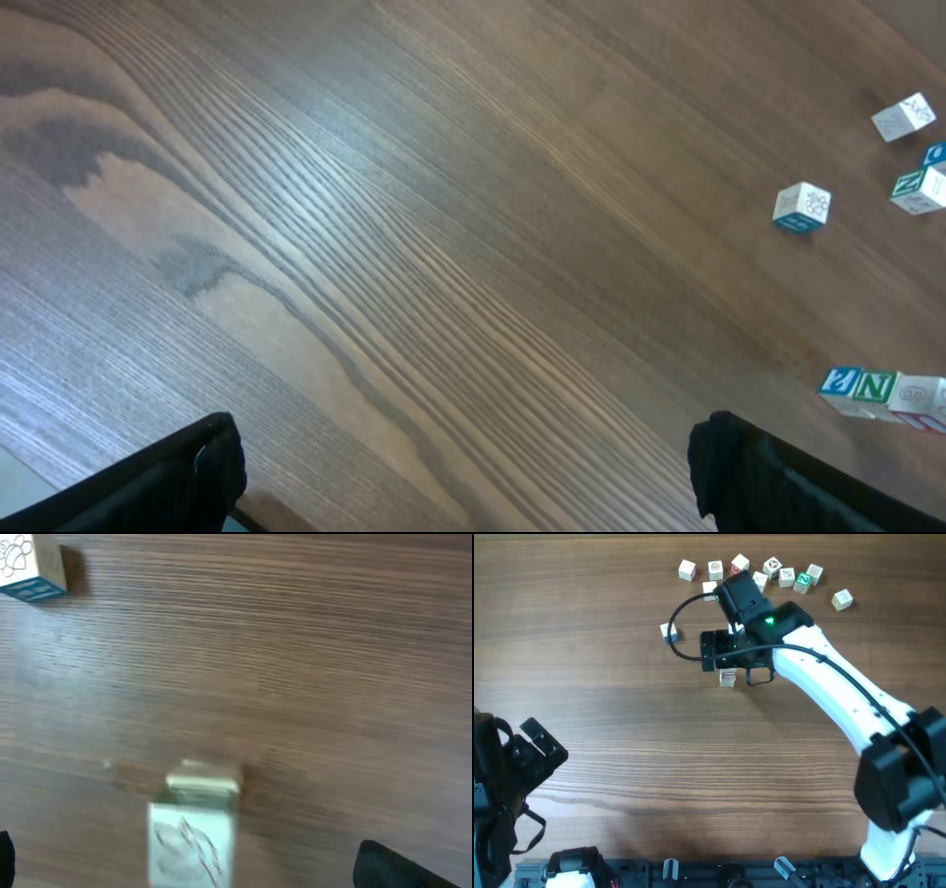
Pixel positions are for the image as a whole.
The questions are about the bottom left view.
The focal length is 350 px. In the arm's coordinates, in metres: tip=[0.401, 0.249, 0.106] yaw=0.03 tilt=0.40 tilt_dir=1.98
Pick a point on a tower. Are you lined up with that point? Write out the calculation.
Tower: pixel (188, 843)
Spot straight below the gripper: (196, 825)
Gap right in the image ≈ -0.003 m
Gap up in the image ≈ -0.007 m
Image right, in the arm's axes = (cos(yaw), sin(yaw)) = (cos(0.03), sin(0.03)) = (1.000, 0.030)
Image up, in the arm's axes = (-sin(yaw), cos(yaw)) = (-0.030, 1.000)
Move = gap right × image right + gap up × image up = -0.003 × (1.000, 0.030) + (-0.007) × (-0.030, 1.000) = (-0.003, -0.007) m
Goal = tip + move = (0.401, 0.249) + (-0.003, -0.007) = (0.398, 0.242) m
Length of the move = √((-0.003)² + (-0.007)²) = 0.008 m
Lined up (within 0.02 m)? 0.008 < 0.02, so yes
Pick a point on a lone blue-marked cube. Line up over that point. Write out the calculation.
Lone blue-marked cube: pixel (27, 566)
Spot straight below the gripper: (196, 825)
Gap right in the image ≈ -0.102 m
Gap up in the image ≈ 0.117 m
Image right, in the arm's axes = (cos(yaw), sin(yaw)) = (cos(0.03), sin(0.03)) = (1.000, 0.030)
Image up, in the arm's axes = (-sin(yaw), cos(yaw)) = (-0.030, 1.000)
Move = gap right × image right + gap up × image up = -0.102 × (1.000, 0.030) + 0.117 × (-0.030, 1.000) = (-0.106, 0.114) m
Goal = tip + move = (0.401, 0.249) + (-0.106, 0.114) = (0.295, 0.363) m
Length of the move = √((-0.106)² + 0.114²) = 0.156 m
Already lined up (within 0.02 m)? 0.156 ≥ 0.02, so no
